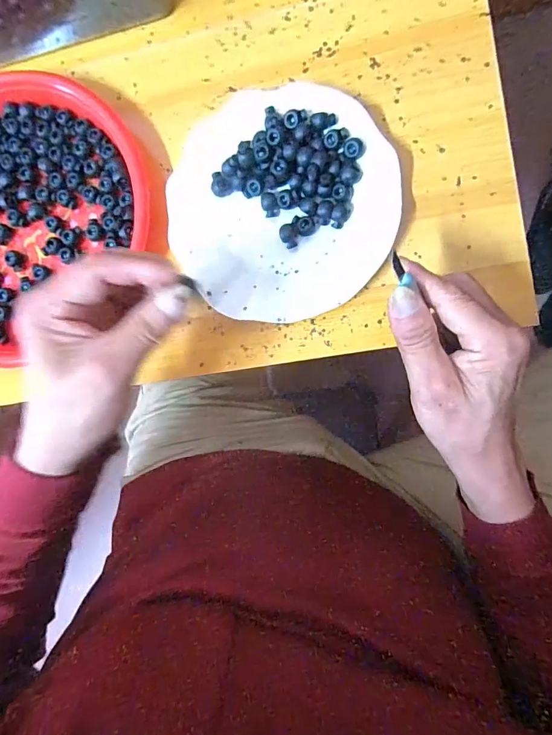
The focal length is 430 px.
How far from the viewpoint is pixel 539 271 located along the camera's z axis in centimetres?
85.0

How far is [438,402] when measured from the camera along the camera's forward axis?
0.249m

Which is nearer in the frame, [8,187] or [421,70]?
[421,70]

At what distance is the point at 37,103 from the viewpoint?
0.393 m

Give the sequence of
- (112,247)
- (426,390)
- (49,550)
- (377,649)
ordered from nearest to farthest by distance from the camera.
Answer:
(426,390)
(49,550)
(377,649)
(112,247)

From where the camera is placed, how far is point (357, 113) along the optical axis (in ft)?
1.102

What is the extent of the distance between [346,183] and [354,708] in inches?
15.65

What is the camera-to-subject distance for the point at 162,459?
1.545ft

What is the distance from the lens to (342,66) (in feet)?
1.170

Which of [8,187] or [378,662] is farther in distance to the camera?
[8,187]

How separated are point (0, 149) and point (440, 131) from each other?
1.276ft

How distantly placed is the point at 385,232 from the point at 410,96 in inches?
4.66

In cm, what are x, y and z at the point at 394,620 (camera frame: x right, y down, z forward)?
(9.5, 20.3, 34.4)

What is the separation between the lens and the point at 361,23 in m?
0.356

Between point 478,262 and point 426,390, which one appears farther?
point 478,262

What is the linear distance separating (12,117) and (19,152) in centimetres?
3.5

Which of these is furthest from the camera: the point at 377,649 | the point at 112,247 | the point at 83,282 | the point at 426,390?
the point at 112,247

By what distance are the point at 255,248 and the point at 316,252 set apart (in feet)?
0.173

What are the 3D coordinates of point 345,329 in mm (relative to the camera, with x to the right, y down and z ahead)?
(58, -32, 357)

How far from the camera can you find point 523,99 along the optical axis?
0.776m

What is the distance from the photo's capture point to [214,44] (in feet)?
1.243

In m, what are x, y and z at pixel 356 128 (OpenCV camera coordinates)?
(0.063, -0.188, 0.337)

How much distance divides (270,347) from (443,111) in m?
0.235
